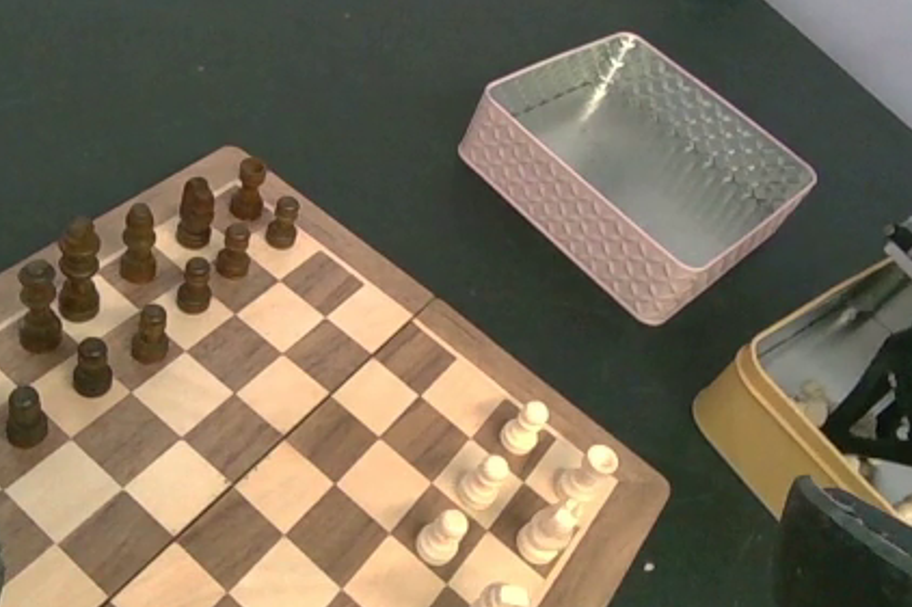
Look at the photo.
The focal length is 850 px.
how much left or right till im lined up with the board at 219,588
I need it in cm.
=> Should be 6.3 cm left.
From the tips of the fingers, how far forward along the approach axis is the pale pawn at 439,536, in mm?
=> Approx. 172 mm.
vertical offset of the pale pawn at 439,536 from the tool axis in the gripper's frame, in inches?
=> It's 6.8 in down in the gripper's frame.
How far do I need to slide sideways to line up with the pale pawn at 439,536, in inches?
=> My estimate is 0.7 in right.
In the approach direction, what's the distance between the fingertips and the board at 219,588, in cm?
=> 15.0 cm more.
